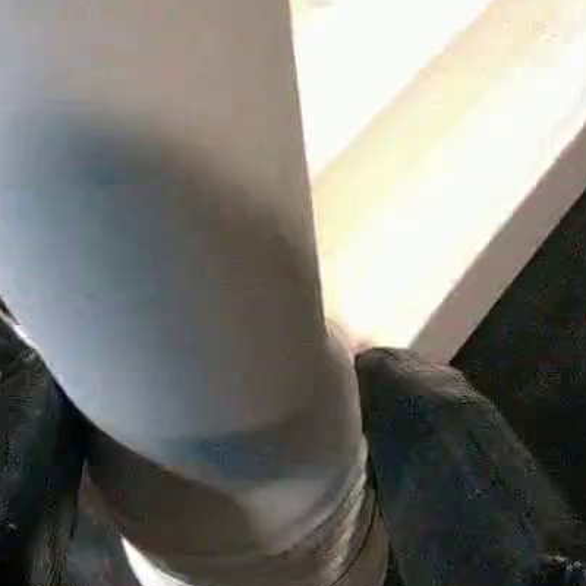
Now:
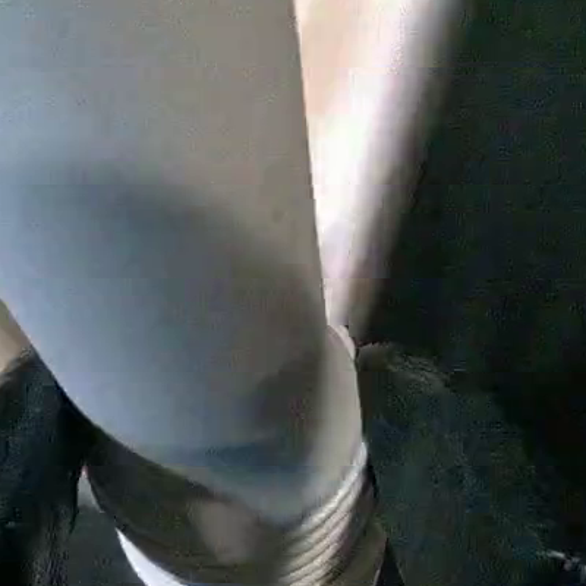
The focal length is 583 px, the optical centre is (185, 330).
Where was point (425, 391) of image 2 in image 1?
on the gripper
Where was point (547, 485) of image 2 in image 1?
on the gripper
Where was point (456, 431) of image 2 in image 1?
on the gripper
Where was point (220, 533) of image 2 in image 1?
moved
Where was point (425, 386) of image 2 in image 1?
on the gripper
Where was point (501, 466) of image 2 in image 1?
on the gripper
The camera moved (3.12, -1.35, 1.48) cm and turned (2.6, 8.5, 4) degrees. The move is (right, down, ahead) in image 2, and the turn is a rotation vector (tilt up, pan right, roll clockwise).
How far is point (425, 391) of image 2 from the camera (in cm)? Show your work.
Match in image 1: it moves with the camera, so can't triangulate
Depth by eye ≈ 8.0 cm
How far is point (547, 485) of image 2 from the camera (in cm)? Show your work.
Match in image 1: it moves with the camera, so can't triangulate
Depth by eye ≈ 6.4 cm
